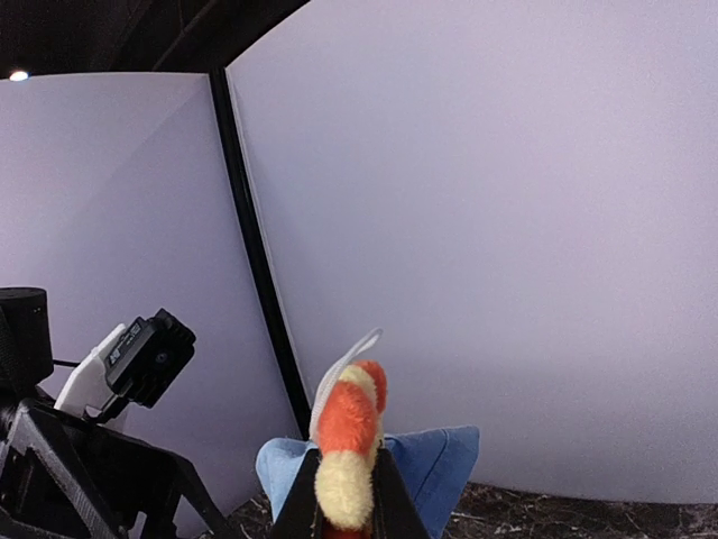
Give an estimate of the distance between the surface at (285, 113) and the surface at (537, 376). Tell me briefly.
About 66.0 centimeters.

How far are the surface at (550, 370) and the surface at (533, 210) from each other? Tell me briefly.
I get 23.5 centimeters.

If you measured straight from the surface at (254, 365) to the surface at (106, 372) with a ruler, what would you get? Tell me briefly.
I'd say 66.9 centimeters.

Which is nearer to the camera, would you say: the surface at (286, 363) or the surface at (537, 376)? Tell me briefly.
It looks like the surface at (537, 376) is nearer.

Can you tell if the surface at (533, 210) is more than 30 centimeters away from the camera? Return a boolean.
true

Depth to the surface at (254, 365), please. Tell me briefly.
Around 82.8 centimeters.

